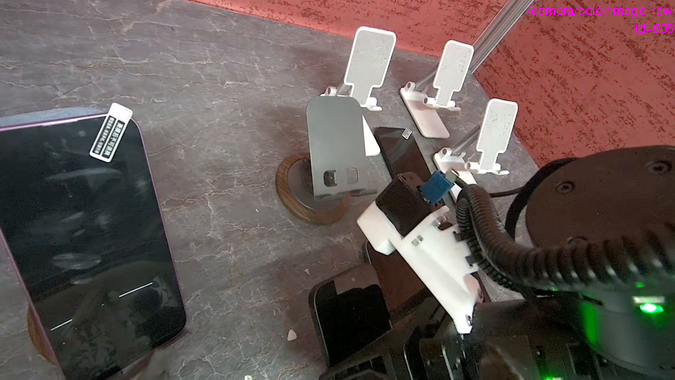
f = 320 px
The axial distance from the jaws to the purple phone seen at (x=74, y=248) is 8 centimeters.
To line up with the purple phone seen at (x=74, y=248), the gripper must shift left.
